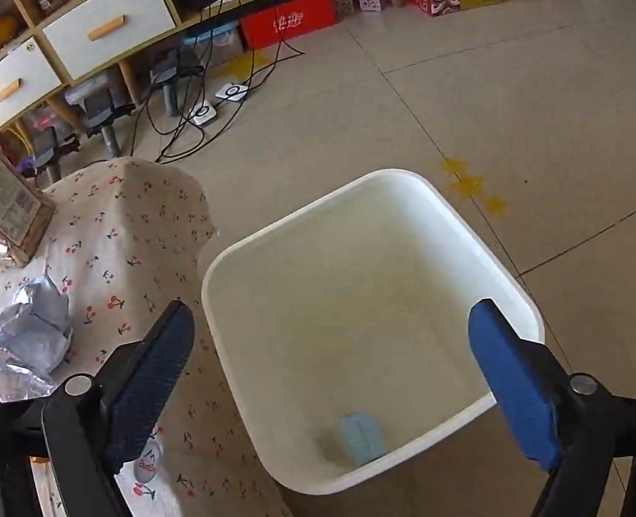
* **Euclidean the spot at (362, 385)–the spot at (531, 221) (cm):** 37.1
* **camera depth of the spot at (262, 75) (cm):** 95.9
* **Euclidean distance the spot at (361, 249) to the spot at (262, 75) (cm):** 76.2
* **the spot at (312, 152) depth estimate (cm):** 76.3
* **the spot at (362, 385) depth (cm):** 49.1
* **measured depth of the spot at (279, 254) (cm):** 35.9
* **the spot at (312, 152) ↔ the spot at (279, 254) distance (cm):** 45.6
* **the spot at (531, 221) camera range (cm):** 56.3
